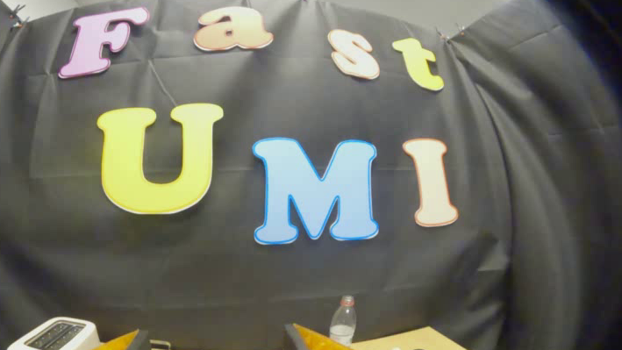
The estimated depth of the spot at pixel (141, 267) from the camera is 0.585 meters.
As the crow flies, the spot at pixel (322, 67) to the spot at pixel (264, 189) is 0.498 meters.
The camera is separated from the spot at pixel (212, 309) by 0.634 meters.
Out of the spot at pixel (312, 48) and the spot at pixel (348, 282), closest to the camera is the spot at pixel (348, 282).
